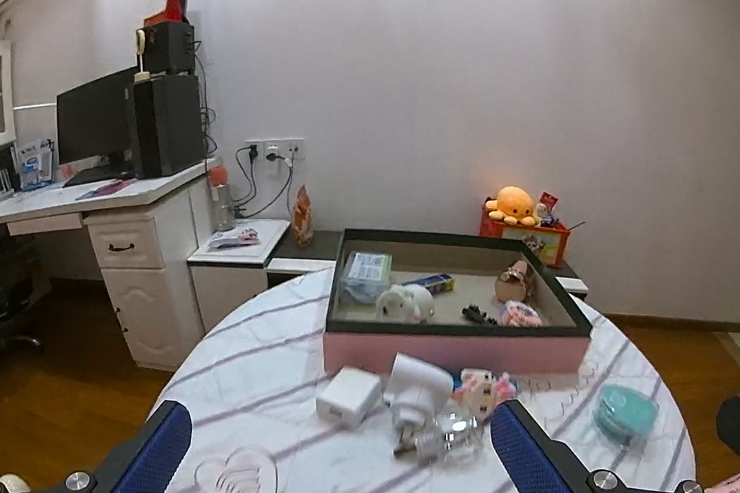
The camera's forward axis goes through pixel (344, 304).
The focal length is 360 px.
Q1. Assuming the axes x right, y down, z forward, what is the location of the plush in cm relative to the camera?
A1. (64.3, -33.6, 117.6)

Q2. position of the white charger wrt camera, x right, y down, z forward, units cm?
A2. (0.9, 8.3, 29.9)

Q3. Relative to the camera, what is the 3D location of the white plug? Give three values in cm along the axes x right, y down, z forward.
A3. (6.5, 6.8, 28.6)

